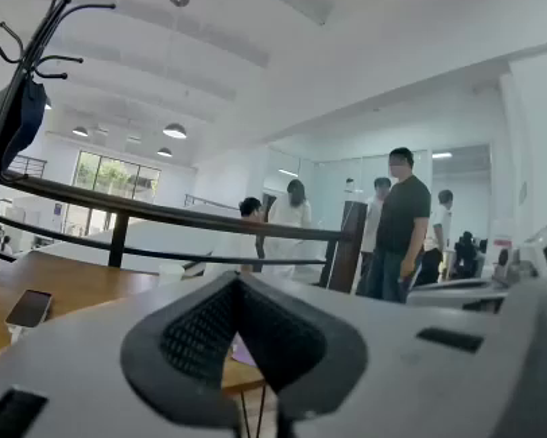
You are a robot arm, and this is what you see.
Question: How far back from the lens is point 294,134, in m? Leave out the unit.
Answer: 2.689

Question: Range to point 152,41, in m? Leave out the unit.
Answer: 2.218

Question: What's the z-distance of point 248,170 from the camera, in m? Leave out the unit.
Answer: 3.698

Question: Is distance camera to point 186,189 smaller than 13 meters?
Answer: Yes

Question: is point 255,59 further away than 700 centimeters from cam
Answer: No

